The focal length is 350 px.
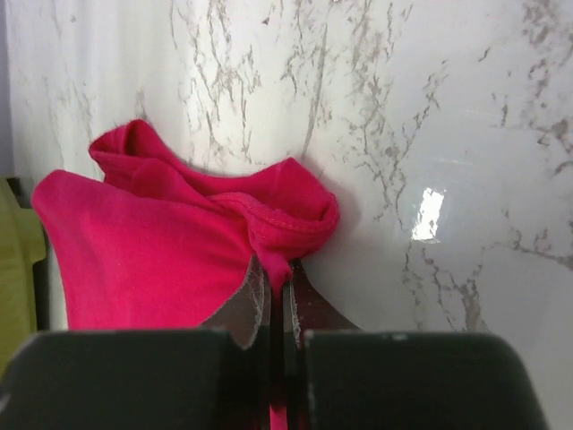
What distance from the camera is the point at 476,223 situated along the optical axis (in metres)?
0.102

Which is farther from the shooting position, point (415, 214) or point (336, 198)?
point (336, 198)

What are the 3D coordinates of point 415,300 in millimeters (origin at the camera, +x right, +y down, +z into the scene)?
(44, 28, 117)

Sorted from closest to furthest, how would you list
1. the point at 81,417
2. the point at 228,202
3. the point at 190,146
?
the point at 81,417 → the point at 228,202 → the point at 190,146

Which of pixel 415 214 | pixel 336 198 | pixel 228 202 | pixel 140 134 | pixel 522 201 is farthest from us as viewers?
pixel 140 134

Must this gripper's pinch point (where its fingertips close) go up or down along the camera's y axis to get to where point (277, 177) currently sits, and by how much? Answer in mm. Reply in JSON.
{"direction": "up", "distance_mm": 37}

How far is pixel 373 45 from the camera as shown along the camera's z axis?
0.119 meters

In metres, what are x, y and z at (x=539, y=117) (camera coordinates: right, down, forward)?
(0.066, -0.025, 0.090)

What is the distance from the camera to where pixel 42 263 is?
0.456 meters

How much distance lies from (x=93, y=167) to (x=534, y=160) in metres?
0.323

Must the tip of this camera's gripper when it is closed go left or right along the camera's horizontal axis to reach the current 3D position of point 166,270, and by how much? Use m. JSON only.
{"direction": "left", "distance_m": 0.057}

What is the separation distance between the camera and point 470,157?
102 millimetres

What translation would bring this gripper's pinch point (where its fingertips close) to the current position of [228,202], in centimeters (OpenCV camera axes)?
(-2.4, -2.7, 1.1)

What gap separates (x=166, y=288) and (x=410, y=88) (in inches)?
5.58

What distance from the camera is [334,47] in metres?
0.130

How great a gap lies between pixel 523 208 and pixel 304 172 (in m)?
0.075

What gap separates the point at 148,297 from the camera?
7.16 inches

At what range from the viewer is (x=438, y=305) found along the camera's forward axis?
11.2 cm

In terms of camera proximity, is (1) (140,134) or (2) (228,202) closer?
(2) (228,202)

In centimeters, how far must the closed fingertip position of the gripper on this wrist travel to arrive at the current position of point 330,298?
2.5

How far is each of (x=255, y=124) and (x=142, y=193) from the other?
86 millimetres

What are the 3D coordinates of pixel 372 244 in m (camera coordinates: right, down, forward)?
(0.032, 0.010, 0.126)

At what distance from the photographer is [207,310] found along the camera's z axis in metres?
0.166

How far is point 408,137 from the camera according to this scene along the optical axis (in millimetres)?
114

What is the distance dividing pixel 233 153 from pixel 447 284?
114 millimetres

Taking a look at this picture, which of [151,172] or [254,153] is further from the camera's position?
[151,172]
